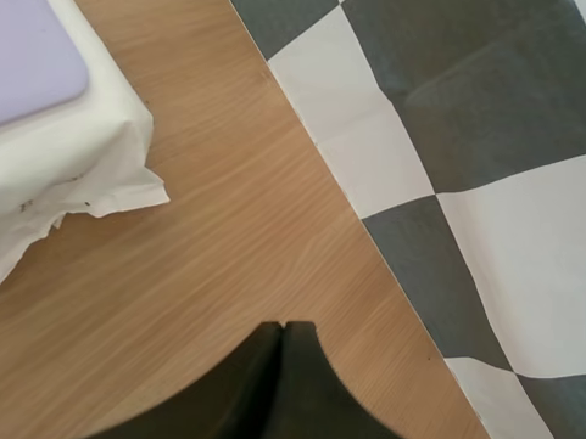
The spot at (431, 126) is 11 cm above the tabletop.
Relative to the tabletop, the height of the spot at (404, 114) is 9 cm.
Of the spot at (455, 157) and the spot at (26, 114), the spot at (455, 157) is higher.
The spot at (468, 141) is 14 cm above the tabletop.
